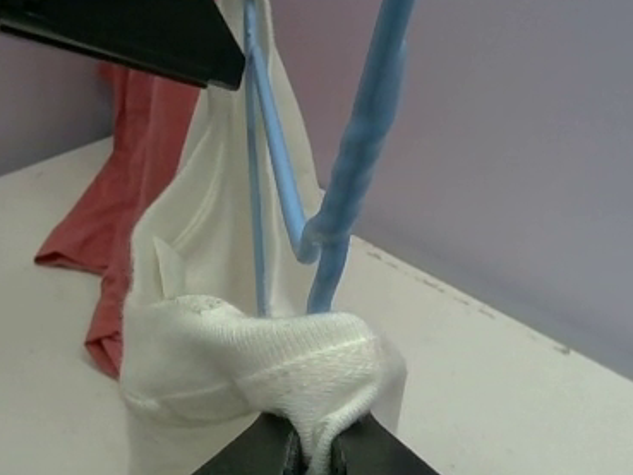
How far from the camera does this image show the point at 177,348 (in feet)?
0.43

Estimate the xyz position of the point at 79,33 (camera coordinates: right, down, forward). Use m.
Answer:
(-0.074, -0.064, 0.216)

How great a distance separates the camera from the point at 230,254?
0.22 meters

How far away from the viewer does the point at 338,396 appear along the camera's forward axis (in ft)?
0.34

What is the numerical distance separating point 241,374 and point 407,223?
0.71 m

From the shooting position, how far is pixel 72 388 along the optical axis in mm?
572

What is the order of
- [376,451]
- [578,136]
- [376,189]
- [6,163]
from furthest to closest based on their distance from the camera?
[6,163] → [376,189] → [578,136] → [376,451]

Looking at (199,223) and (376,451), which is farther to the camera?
(199,223)

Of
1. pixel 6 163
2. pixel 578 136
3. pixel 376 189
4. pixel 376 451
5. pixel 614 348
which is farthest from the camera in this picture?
pixel 6 163

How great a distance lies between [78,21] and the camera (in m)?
0.21

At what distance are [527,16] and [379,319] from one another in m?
0.32

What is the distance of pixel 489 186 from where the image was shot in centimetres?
71.9

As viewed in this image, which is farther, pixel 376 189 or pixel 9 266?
pixel 376 189

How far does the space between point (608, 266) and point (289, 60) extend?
1.422 feet

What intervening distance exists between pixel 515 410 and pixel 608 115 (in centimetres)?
28.2

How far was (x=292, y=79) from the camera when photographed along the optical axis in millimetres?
837

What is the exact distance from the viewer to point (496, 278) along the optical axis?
75.7 cm

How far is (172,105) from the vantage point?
1.699 feet

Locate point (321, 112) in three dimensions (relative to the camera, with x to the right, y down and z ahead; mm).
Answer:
(6, -150, 826)

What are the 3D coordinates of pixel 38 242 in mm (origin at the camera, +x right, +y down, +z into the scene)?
(-302, 6, 736)

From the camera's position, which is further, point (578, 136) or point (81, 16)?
point (578, 136)

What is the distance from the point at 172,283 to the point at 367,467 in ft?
0.44

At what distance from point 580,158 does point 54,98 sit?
65.9 cm
